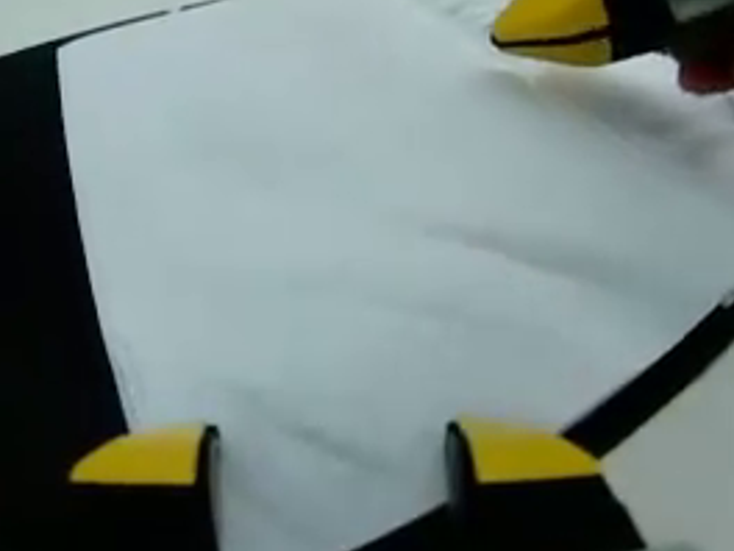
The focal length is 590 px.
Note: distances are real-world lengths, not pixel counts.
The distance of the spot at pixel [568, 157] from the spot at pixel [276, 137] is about 4.3 inches.
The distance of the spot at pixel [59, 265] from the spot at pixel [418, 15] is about 8.6 inches.
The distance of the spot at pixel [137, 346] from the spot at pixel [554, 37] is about 6.9 inches.
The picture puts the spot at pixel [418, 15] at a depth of 11.2 inches.
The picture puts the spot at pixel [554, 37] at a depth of 7.7 inches.
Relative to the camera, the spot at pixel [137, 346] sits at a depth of 5.8 inches.
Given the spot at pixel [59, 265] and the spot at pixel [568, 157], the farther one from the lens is the spot at pixel [568, 157].
